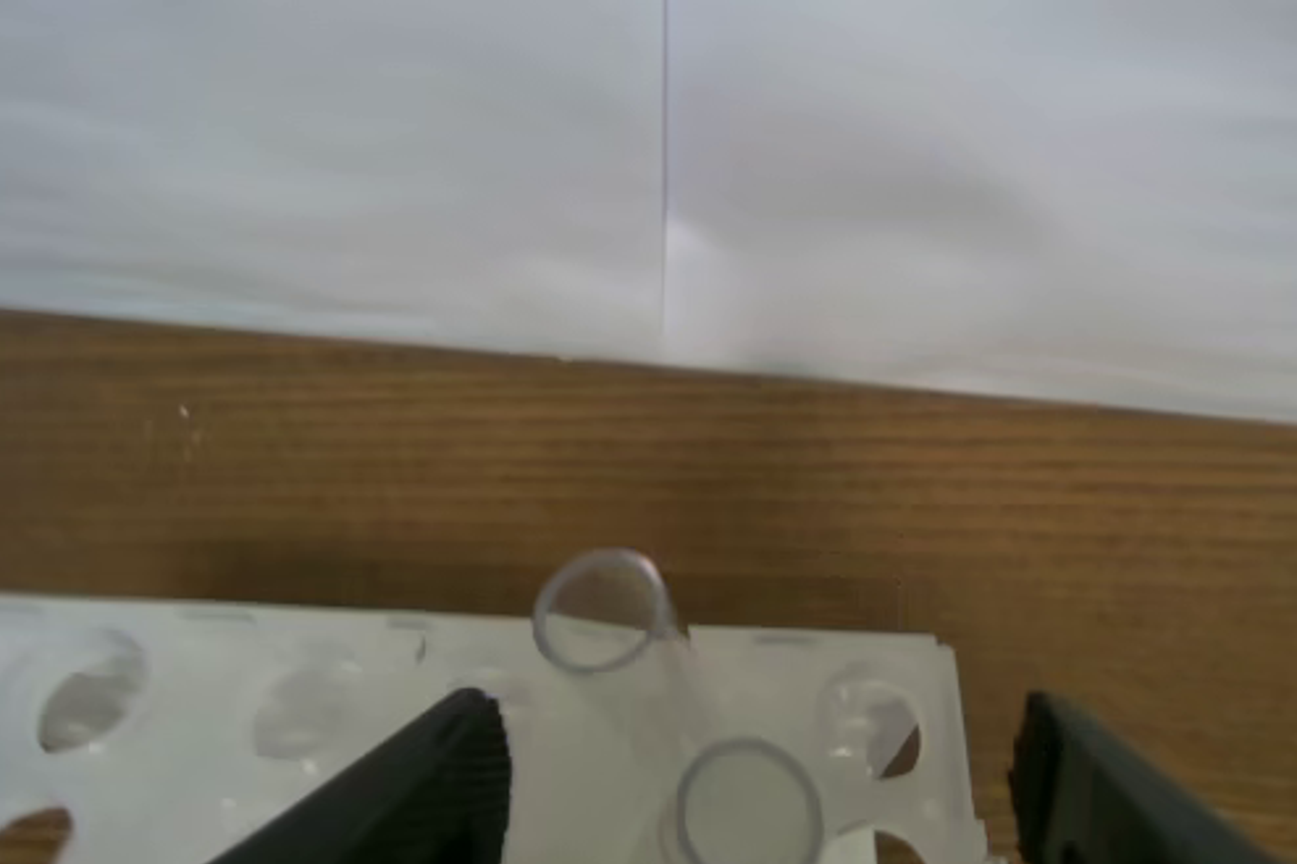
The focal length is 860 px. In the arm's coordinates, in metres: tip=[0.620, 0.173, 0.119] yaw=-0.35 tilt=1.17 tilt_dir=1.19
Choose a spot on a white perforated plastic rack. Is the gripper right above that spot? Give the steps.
White perforated plastic rack: pixel (158, 718)
Where the gripper would land: (741, 833)
Gap right in the image ≈ -0.087 m
Gap up in the image ≈ 0.011 m
Image right, in the arm's axes = (cos(yaw), sin(yaw)) = (cos(-0.35), sin(-0.35)) = (0.939, -0.343)
Image up, in the arm's axes = (-sin(yaw), cos(yaw)) = (0.343, 0.939)
Move = gap right × image right + gap up × image up = -0.087 × (0.939, -0.343) + 0.011 × (0.343, 0.939) = (-0.078, 0.040) m
New position = tip + move = (0.620, 0.173) + (-0.078, 0.040) = (0.542, 0.213) m
Distance to move = √((-0.078)² + 0.040²) = 0.088 m
Lined up (within 0.02 m)? 0.088 ≥ 0.02, so no
